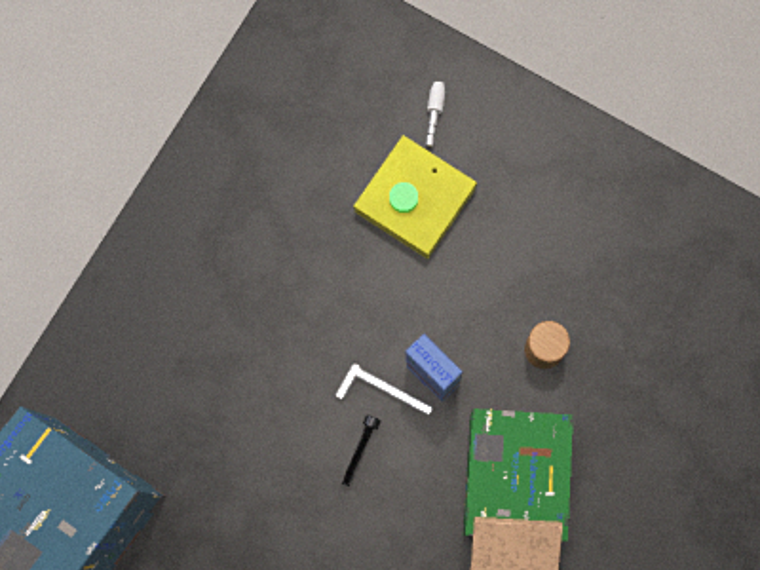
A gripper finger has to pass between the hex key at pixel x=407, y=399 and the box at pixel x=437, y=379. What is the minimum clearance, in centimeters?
0.8
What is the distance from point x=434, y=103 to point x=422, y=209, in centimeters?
9.0
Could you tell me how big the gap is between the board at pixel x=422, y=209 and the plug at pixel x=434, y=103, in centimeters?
0.6
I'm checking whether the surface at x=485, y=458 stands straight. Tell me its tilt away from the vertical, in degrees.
90
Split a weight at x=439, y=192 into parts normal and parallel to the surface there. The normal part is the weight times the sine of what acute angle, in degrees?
90
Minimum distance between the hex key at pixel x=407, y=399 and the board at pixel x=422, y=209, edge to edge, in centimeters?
10.1
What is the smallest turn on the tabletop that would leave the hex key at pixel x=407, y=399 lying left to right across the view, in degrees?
29
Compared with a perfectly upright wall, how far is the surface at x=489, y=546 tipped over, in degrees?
65
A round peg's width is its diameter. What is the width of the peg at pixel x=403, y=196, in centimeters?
2.2
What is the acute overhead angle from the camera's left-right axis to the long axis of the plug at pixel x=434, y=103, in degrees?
81
